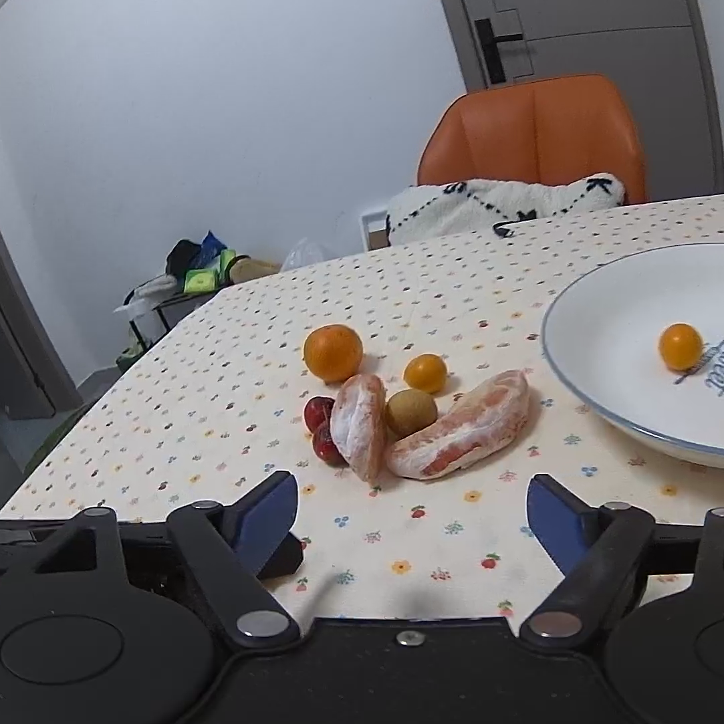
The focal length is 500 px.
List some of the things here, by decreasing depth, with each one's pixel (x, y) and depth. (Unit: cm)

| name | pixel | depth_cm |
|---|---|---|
| orange leather chair | [566, 130] | 85.8 |
| orange fruit | [333, 353] | 32.8 |
| orange fruit | [427, 373] | 29.5 |
| brown round fruit | [317, 410] | 28.1 |
| brown round fruit | [408, 412] | 26.0 |
| brown round fruit | [323, 446] | 26.0 |
| orange fruit | [680, 345] | 23.5 |

